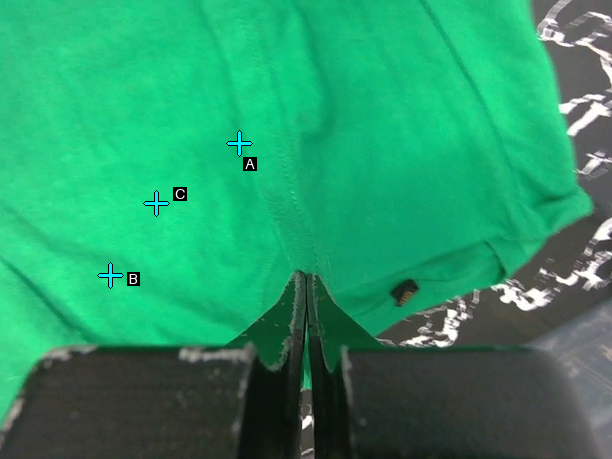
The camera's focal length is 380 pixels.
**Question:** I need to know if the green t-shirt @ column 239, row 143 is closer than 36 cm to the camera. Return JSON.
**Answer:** {"result": true}

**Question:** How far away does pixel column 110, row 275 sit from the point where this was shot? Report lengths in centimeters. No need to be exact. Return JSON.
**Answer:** {"result_cm": 20}

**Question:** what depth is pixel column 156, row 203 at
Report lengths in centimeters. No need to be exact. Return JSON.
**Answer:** {"result_cm": 20}

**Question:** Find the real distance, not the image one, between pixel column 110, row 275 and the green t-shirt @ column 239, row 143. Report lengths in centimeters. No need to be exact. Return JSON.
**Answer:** {"result_cm": 10}

